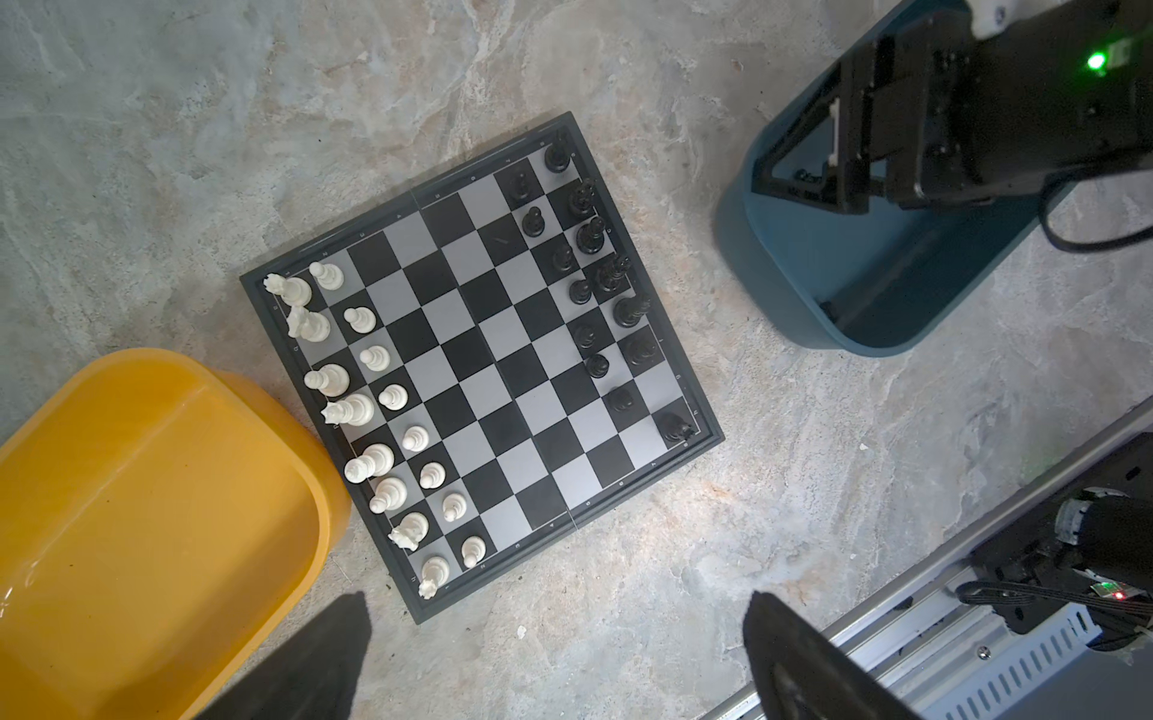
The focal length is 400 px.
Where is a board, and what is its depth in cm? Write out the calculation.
Pixel: (462, 286)
Edge pixels: (404, 193), (575, 530)
Apparent span = sqrt((575 - 404)^2 + (530 - 193)^2) = 378 px
Real span: about 24.8 cm
Depth = focal length * real span / apparent span = 400 * 24.8 / 378 = 26.2 cm
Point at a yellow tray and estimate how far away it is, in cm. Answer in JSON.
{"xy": [174, 498], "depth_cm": 27.9}
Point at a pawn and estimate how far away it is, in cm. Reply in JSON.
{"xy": [330, 276], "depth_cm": 26.2}
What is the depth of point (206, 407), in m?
0.281
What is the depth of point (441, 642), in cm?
29.7
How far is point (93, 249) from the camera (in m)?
0.278
